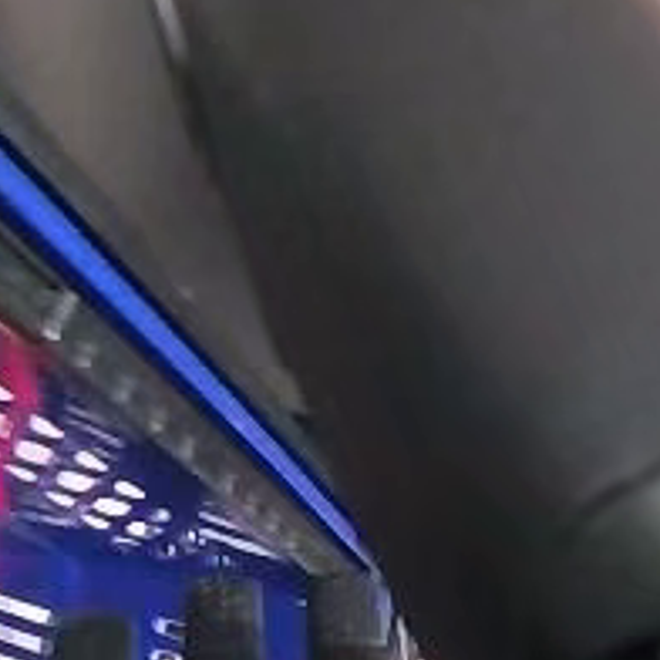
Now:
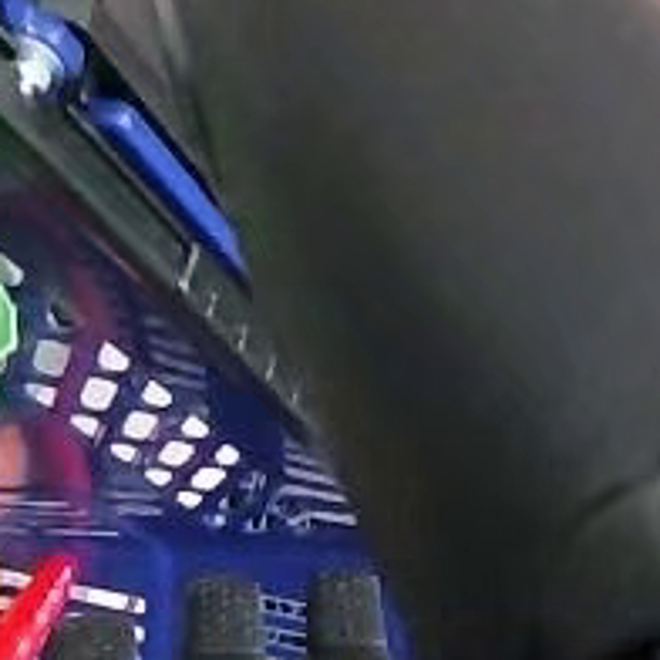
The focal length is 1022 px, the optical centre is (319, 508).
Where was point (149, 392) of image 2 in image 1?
[38, 425]
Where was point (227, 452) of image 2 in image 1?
[127, 488]
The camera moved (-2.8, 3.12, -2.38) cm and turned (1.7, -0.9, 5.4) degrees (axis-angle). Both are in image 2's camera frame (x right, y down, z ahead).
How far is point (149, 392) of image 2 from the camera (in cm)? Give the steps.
Same point in image 1: (38, 425)
Lens distortion: small
Corrected for the turn = (38, 425) rotated by (-1.7, 0.9, -5.4) degrees = (51, 482)
Parallax in x = 51 - 149 = -98 px
Pixels from centre = 51 - 319 = -268 px
Depth = (focal length * move right - pixels from centre * move ahead) / parallax = (1022 * (-2.8) - (-268) * (-2.38)) / (-98) = (-2861.6 - 637.84) / (-98) = -3499.44 / (-98) = 35.7 cm
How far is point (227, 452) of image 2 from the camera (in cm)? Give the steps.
Same point in image 1: (127, 488)
Lens distortion: small
Corrected for the turn = (127, 488) rotated by (-1.7, 0.9, -5.4) degrees = (144, 536)
Parallax in y = 536 - 452 = 84 px
Pixels from centre = 536 - 508 = 28 px
Depth = (focal length * move down - pixels from centre * move ahead) / parallax = (1022 * 3.12 - 28 * (-2.38)) / 84 = (3188.64 - (-66.64)) / 84 = 3255.28 / 84 = 38.8 cm
